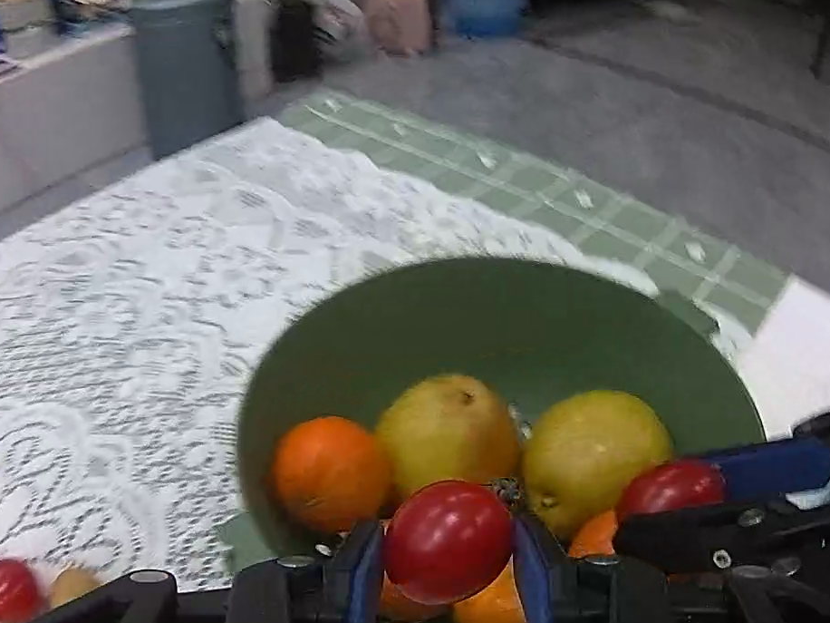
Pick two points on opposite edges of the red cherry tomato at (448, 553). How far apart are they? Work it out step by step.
True size ≈ 2.8 cm
Edge pixels: (448, 481), (448, 604)
Apparent size = 604 - 481 = 123 px
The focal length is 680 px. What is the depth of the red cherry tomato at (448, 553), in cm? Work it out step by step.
Distance = focal length × true size / apparent size = 680 × 2.8 / 123 = 15.5 cm
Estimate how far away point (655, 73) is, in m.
2.063
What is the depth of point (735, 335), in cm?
40.4
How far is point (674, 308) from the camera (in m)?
0.286
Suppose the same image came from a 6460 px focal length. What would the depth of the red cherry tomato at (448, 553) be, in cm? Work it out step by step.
Distance = focal length × true size / apparent size = 6460 × 2.8 / 123 = 147.1 cm
